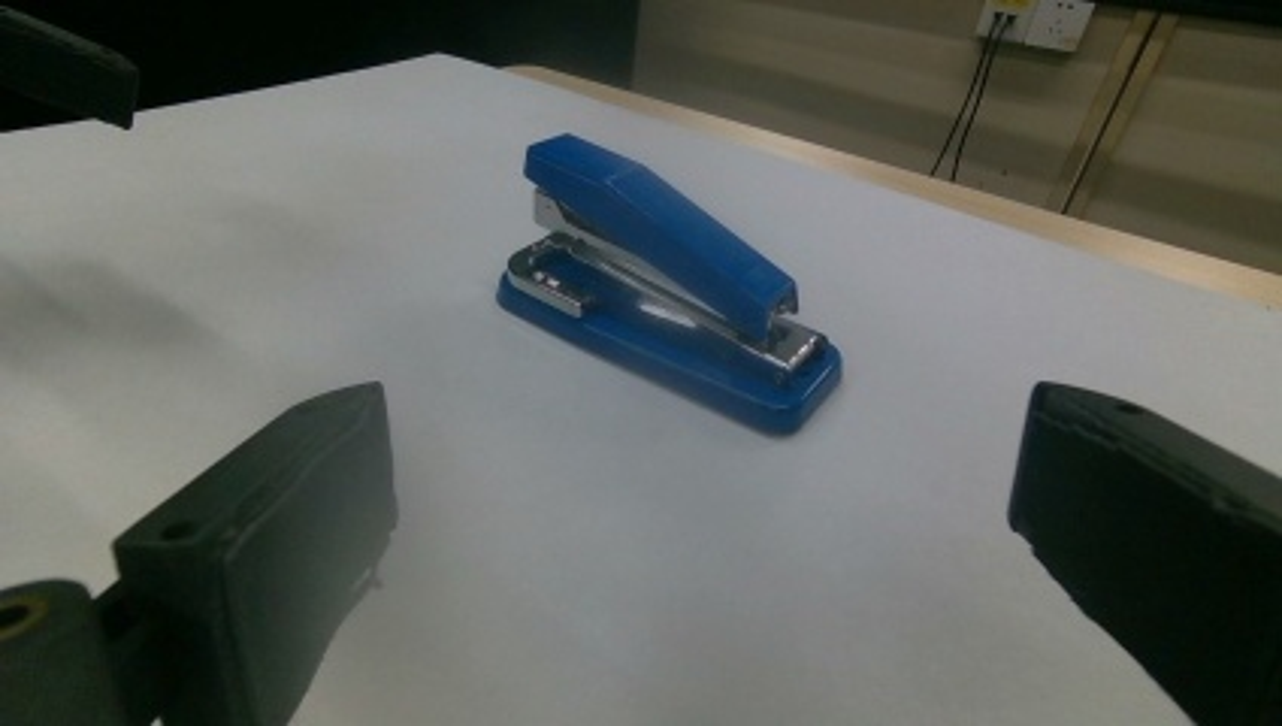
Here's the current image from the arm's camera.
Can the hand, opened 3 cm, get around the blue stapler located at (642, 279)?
No
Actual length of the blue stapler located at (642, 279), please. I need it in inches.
Somewhere around 5.1 in.
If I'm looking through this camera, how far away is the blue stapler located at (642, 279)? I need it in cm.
About 23.7 cm.
